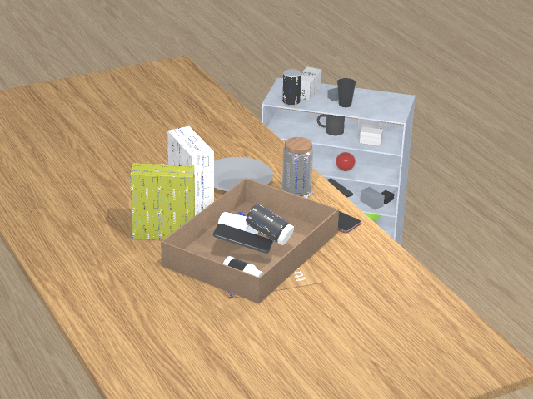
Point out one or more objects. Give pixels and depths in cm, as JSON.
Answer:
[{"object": "jar", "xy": [297, 165], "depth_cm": 348.9}, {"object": "phone", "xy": [242, 238], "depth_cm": 323.6}]

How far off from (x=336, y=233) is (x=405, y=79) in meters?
3.159

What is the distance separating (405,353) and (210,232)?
702 mm

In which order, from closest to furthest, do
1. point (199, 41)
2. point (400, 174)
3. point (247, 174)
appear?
point (247, 174), point (400, 174), point (199, 41)

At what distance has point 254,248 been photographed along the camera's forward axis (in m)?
3.209

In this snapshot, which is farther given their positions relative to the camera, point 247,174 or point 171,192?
point 247,174

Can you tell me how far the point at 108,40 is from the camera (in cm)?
674.7

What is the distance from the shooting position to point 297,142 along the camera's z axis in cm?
350.3

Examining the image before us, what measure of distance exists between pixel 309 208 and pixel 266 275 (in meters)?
0.373

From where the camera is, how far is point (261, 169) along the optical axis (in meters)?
3.641

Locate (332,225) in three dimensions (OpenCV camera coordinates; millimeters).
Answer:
(178, 71, 3337)

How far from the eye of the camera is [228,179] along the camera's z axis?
11.842 feet

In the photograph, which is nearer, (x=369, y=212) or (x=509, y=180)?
(x=369, y=212)

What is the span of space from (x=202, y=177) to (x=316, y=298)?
0.483m

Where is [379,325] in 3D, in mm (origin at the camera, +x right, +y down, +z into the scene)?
(275, 307, 3022)

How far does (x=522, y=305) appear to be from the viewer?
469.4cm

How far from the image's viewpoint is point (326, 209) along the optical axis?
3361mm

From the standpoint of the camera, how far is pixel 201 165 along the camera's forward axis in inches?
130.65
